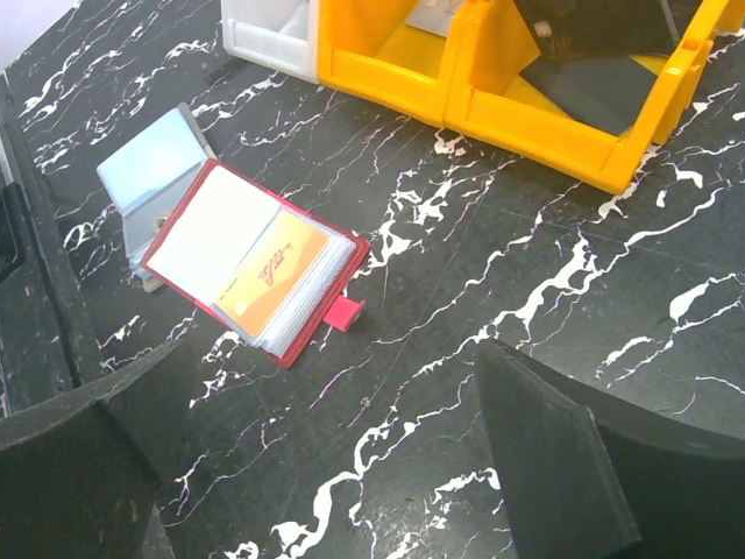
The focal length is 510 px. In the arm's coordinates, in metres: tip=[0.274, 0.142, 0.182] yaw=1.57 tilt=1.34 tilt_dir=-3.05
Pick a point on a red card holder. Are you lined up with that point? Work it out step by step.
Red card holder: at (338, 309)
Where the gripper would land if lowered straight down: (439, 435)
Offset right in the picture: about -0.061 m
Offset up in the picture: about 0.087 m
Picture right, in the arm's axes = (cos(yaw), sin(yaw)) = (cos(1.57), sin(1.57)) = (0.001, 1.000)
Picture up, in the arm's axes = (-sin(yaw), cos(yaw)) = (-1.000, 0.001)
Move = offset right * picture right + offset up * picture up = -0.061 * (0.001, 1.000) + 0.087 * (-1.000, 0.001) = (-0.087, -0.061) m
Goal = tip + move = (0.274, 0.142) + (-0.087, -0.061) = (0.187, 0.081) m
Length of the move = sqrt((-0.087)^2 + (-0.061)^2) = 0.106 m
Lined up (within 0.02 m)? 0.106 >= 0.02, so no
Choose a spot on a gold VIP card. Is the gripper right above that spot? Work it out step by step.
Gold VIP card: at (290, 245)
Where the gripper would land if lowered straight down: (439, 435)
Offset right in the picture: about -0.090 m
Offset up in the picture: about 0.134 m
Picture right, in the arm's axes = (cos(yaw), sin(yaw)) = (cos(1.57), sin(1.57)) = (0.001, 1.000)
Picture up, in the arm's axes = (-sin(yaw), cos(yaw)) = (-1.000, 0.001)
Move = offset right * picture right + offset up * picture up = -0.090 * (0.001, 1.000) + 0.134 * (-1.000, 0.001) = (-0.134, -0.090) m
Goal = tip + move = (0.274, 0.142) + (-0.134, -0.090) = (0.140, 0.052) m
Length of the move = sqrt((-0.134)^2 + (-0.090)^2) = 0.161 m
Lined up (within 0.02 m)? 0.161 >= 0.02, so no
